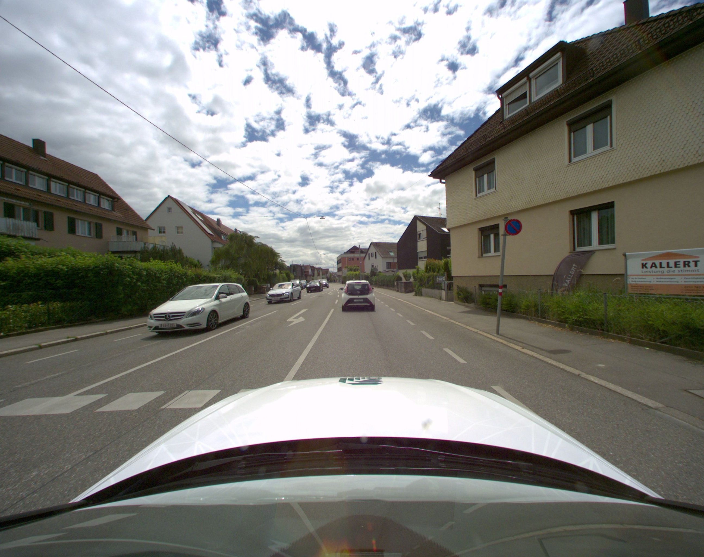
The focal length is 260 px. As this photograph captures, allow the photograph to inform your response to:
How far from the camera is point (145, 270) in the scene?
1276 centimetres

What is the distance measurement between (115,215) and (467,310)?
30842 millimetres

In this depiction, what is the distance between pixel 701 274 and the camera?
5561mm

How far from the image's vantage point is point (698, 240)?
638 centimetres

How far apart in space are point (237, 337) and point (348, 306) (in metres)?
5.91

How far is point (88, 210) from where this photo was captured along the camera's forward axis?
21481 millimetres

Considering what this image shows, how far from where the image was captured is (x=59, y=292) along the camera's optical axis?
10774mm

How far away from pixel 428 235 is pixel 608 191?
92.2 feet

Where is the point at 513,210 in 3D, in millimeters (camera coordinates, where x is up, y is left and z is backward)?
(2637, -6334, -10663)

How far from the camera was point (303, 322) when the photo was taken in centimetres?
938

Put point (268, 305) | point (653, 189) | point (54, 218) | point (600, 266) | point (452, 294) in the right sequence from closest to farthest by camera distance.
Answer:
point (653, 189)
point (600, 266)
point (452, 294)
point (268, 305)
point (54, 218)

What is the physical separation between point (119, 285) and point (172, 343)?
23.9ft

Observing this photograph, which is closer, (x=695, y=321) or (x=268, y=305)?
(x=695, y=321)

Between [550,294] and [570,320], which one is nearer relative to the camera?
[570,320]

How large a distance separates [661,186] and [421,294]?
1421cm

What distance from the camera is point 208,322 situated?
8380 millimetres

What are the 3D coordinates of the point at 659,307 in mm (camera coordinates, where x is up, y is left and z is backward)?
(-571, -5685, -4944)

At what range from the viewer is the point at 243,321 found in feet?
33.2

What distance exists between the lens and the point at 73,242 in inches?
795

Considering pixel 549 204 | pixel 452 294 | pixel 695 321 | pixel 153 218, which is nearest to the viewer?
pixel 695 321

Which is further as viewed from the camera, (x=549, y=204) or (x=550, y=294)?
(x=549, y=204)

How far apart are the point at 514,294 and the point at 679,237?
13.2 feet

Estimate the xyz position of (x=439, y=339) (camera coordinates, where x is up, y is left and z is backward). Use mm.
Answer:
(-1544, -2076, -6591)
